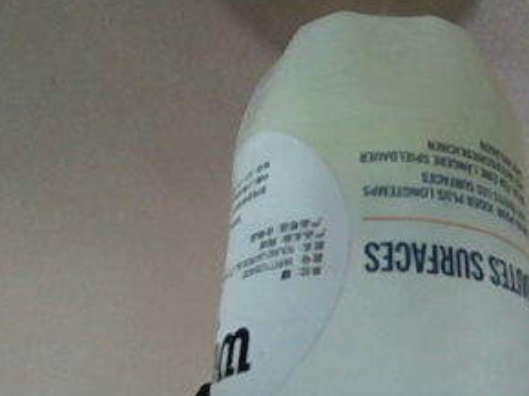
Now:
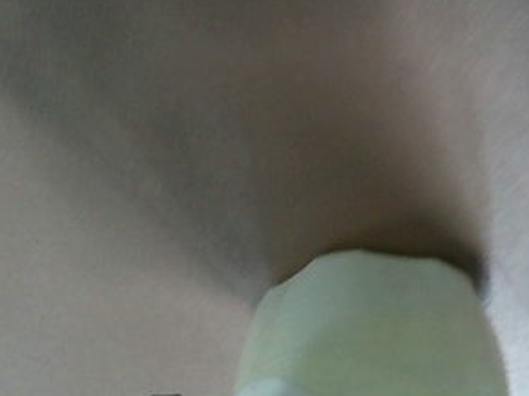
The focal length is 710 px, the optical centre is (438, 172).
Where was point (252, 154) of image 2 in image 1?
out of view
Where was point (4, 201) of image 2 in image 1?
out of view
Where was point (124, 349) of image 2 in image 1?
[192, 121]
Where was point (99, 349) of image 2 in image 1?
[167, 123]
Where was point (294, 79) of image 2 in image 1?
out of view
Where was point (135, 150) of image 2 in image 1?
out of view
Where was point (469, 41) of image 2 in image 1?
out of view
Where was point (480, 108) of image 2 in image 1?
out of view
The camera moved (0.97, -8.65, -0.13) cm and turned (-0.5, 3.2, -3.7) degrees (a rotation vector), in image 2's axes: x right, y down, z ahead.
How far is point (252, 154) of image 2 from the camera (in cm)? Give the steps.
Same point in image 1: out of view, so can't triangulate
Estimated depth: about 16.2 cm
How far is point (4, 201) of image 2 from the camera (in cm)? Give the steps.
Same point in image 1: out of view, so can't triangulate
Estimated depth: about 17.5 cm
